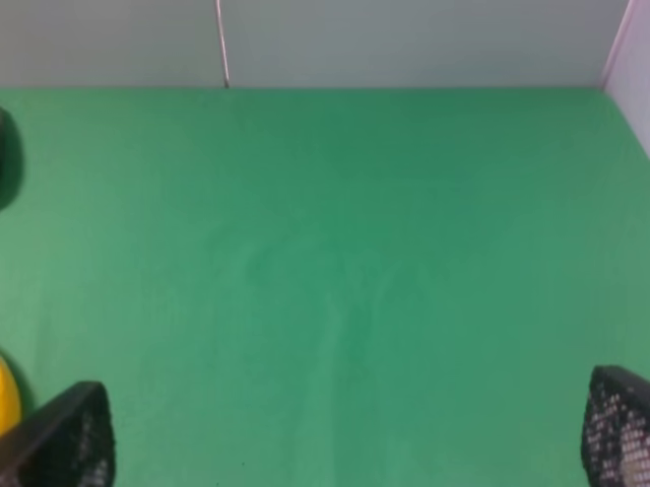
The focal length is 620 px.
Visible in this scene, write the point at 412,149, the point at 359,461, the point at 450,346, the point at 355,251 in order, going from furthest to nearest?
the point at 412,149 > the point at 355,251 > the point at 450,346 > the point at 359,461

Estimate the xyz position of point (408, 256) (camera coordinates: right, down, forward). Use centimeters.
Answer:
(6.6, 0.9, 49.6)

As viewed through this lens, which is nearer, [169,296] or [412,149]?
[169,296]

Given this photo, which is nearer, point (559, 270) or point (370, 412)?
point (370, 412)

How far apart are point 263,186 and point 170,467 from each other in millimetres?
260

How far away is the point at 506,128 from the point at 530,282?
0.204m

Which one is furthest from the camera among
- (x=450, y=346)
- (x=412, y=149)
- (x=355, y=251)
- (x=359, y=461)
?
(x=412, y=149)

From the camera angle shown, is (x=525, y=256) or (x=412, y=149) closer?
(x=525, y=256)

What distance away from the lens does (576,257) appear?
50.0cm

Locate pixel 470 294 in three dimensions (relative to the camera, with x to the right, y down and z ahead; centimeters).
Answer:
(10.9, 3.8, 47.0)

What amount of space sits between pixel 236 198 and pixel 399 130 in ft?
0.605

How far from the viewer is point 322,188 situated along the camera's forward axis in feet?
1.806

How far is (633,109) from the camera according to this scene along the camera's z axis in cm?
62.6

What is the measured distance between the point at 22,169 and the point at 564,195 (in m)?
0.481

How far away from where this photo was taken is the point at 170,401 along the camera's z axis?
1.319ft

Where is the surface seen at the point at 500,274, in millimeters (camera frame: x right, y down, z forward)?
(135, 23, 485)

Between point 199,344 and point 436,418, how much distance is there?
16.8 cm

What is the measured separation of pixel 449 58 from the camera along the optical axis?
647mm

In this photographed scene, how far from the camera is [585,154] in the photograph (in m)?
0.593

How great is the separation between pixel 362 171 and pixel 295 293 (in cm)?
15.6

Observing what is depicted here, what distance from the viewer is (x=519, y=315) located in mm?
457

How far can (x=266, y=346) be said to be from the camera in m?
0.433

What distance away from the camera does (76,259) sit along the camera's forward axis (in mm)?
484
